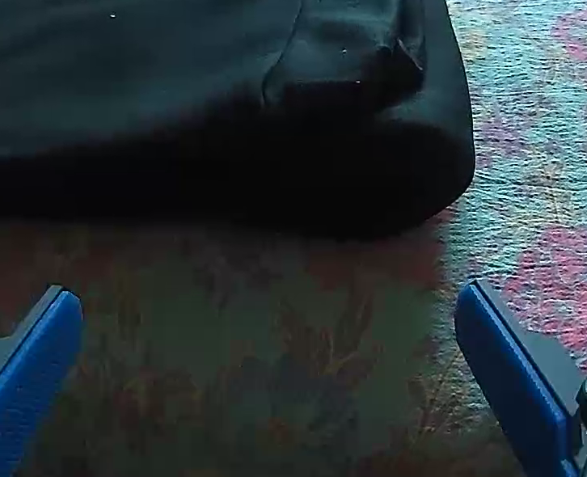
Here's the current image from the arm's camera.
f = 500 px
Q: which of the spot at <516, 428> and the spot at <15, 237> does the camera see from farther away
1) the spot at <516, 428> 2) the spot at <15, 237>
A: 2
Q: Depth-wise, how much farther is the spot at <92, 284> than the spot at <424, 362>?
1) 4.0 centimeters 2) 2.4 centimeters
A: 2
Q: Is the spot at <70, 434> in excess of 35 centimeters from the lens?
1) Yes 2) No
A: 2
